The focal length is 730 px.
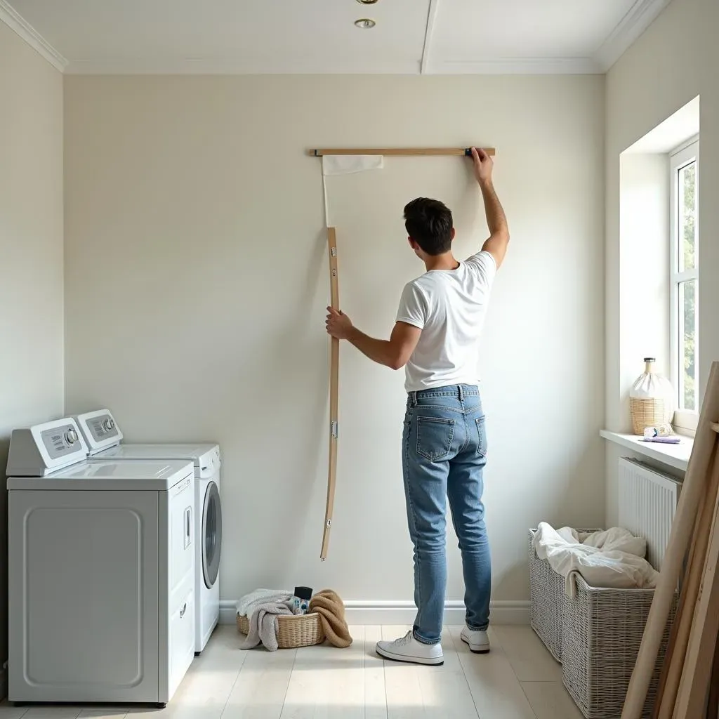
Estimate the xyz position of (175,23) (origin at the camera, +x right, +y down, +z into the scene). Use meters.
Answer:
(-0.67, -1.23, 2.67)

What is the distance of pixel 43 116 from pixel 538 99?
1.99 meters

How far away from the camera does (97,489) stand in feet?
7.54

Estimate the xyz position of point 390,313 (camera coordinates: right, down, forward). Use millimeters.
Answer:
(127, -191, 3025)

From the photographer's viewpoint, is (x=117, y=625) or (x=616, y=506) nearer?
(x=117, y=625)

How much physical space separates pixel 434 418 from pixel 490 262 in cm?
65

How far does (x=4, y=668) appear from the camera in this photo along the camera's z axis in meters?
2.45

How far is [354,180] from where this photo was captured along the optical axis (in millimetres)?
3025

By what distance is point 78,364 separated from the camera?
3.06 m

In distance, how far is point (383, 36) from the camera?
9.06ft

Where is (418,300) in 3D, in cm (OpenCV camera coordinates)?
(20, -20, 252)

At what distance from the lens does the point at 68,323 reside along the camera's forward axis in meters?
3.06

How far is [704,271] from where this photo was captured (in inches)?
87.3

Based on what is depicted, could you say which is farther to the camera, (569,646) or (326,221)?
(326,221)

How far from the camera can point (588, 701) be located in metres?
2.20

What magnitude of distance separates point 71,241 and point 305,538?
158 cm

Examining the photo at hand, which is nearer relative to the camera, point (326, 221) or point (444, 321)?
point (444, 321)

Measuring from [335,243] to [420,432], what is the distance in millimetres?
900

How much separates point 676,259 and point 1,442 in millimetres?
2570

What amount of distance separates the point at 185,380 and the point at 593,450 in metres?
1.73

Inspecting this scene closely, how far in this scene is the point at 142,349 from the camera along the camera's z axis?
3055 mm
